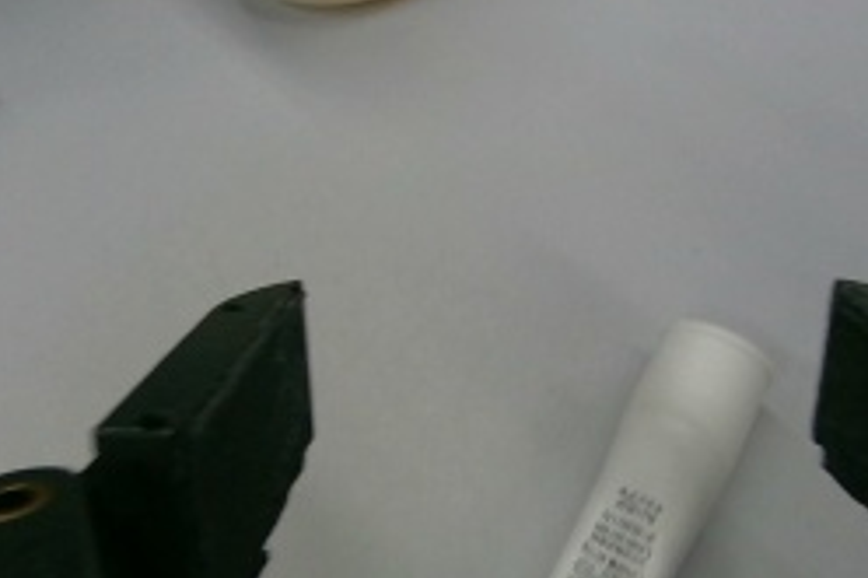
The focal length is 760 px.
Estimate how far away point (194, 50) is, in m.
0.26
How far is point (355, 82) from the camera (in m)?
0.24
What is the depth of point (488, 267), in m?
0.20
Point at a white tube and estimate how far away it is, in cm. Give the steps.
Position in the image: (638, 516)
Edge pixels: (589, 502), (690, 549)
Apparent size = sqrt((690 - 589)^2 + (549 - 502)^2) = 111 px
True size ≈ 2.0 cm
Depth = focal length * true size / apparent size = 760 * 2.0 / 111 = 13.7 cm
